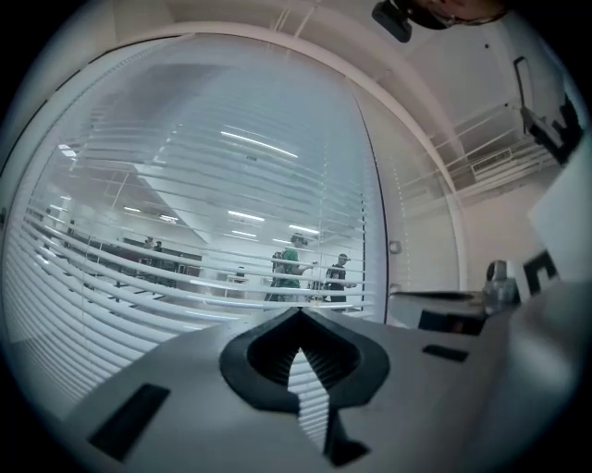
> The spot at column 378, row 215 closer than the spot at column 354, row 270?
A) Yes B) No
B)
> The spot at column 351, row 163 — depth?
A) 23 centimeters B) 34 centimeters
B)
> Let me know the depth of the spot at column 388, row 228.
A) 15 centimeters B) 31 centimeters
B)
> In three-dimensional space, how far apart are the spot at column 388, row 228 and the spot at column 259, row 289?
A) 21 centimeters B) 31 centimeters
B)
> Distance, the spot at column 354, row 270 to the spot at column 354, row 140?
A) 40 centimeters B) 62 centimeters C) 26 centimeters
A)
